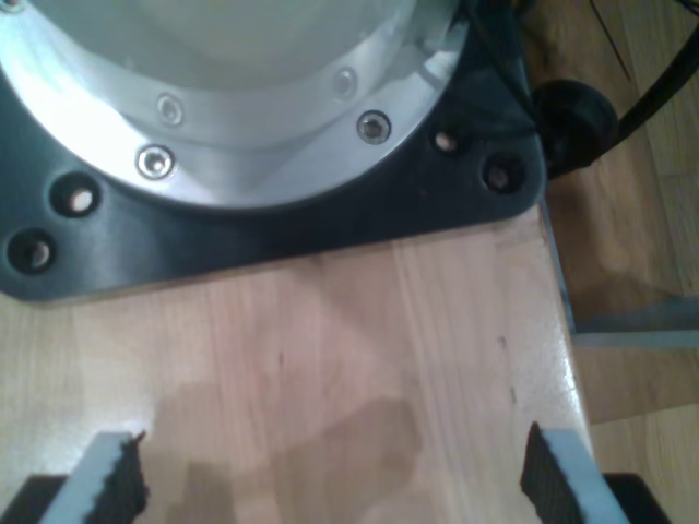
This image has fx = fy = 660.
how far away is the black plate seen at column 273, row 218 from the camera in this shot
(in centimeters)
15.9 cm, roughly.
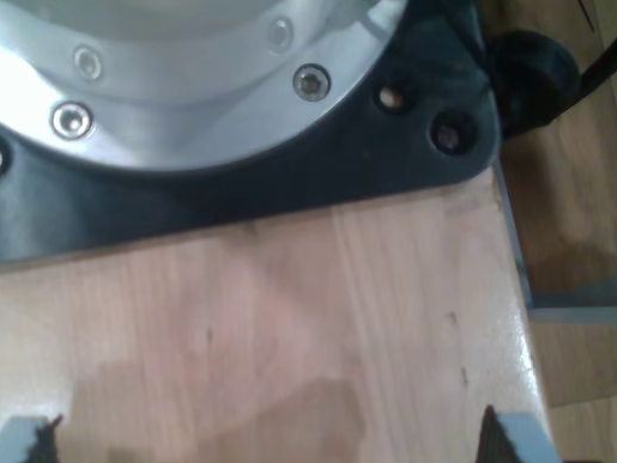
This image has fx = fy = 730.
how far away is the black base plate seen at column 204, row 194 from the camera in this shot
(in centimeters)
15.8 cm, roughly.
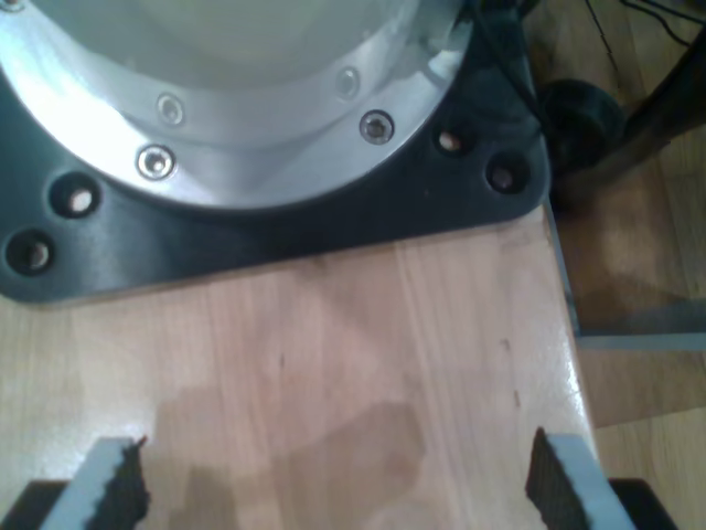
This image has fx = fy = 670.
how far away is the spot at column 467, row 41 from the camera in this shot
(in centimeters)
15.0 cm, roughly.
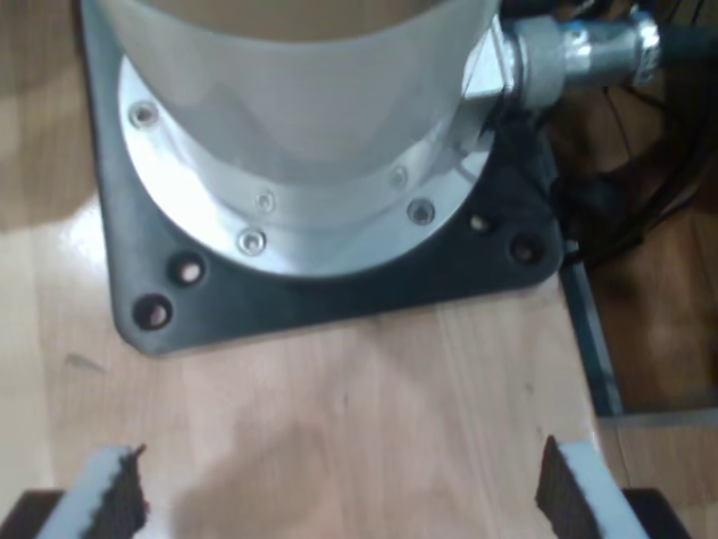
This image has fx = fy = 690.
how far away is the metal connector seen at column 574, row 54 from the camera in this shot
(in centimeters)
20.2 cm, roughly.
